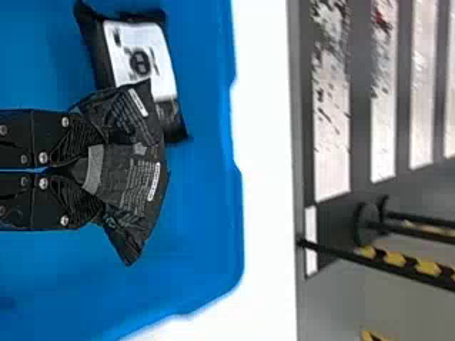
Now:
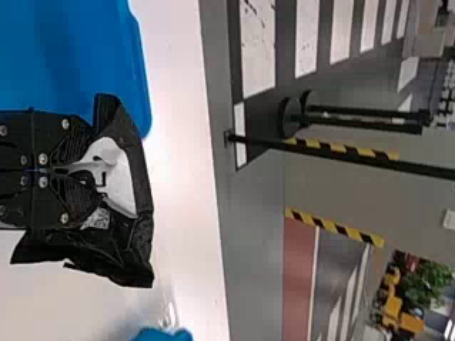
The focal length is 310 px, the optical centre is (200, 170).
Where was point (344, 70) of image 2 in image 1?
[427, 176]
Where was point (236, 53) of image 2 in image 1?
[309, 157]
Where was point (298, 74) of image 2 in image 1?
[375, 179]
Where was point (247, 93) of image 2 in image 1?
[320, 196]
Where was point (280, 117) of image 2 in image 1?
[355, 225]
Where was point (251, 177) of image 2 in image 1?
[322, 289]
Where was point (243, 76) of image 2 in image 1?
[315, 179]
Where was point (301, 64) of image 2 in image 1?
[378, 169]
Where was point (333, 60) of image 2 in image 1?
[413, 165]
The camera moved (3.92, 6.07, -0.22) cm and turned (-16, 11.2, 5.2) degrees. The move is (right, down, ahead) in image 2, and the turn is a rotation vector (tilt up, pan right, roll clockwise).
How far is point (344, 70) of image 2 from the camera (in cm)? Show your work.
In image 1: (427, 176)
Lens distortion: small
Corrected for the turn = (427, 176) rotated by (16, -11.2, -5.2) degrees = (347, 75)
Parallax in y = 75 - 70 = 5 px, too small to triangulate
Depth by eye ≈ 323.9 cm
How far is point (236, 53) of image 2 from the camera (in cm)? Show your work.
In image 1: (309, 157)
Lens distortion: small
Corrected for the turn = (309, 157) rotated by (16, -11.2, -5.2) degrees = (243, 62)
Parallax in y = 62 - 53 = 9 px, too small to triangulate
Depth by eye ≈ 176.9 cm
